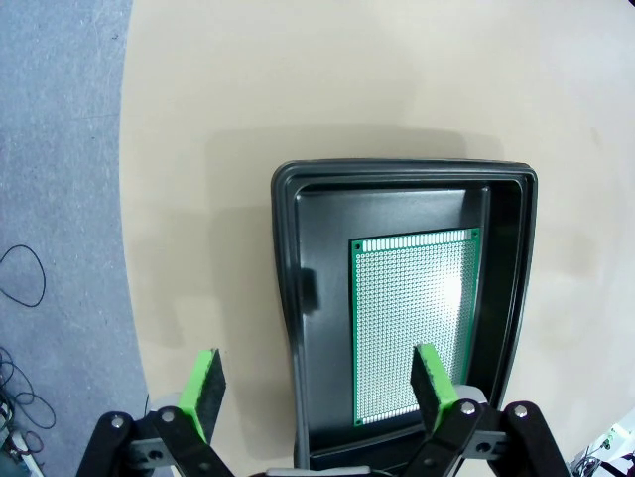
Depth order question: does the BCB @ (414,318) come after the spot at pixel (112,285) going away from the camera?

no

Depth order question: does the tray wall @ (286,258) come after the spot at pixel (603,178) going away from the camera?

no

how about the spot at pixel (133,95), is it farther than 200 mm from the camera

no

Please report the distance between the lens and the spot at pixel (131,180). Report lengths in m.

I'd estimate 0.145 m.

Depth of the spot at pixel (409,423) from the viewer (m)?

I'd estimate 0.217 m.

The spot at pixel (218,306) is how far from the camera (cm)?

16.8 cm.

